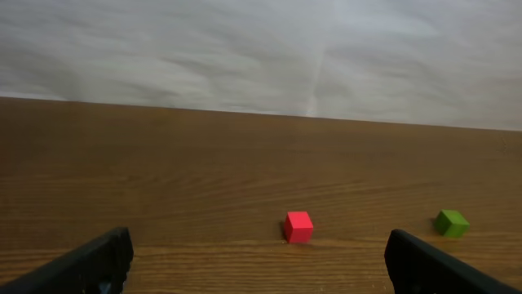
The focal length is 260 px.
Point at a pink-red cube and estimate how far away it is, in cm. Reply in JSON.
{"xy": [299, 227], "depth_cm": 31.2}
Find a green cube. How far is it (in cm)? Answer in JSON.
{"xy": [450, 222], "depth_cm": 35.8}
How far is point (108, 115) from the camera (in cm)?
54.1
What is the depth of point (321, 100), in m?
0.665
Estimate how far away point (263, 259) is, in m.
0.295
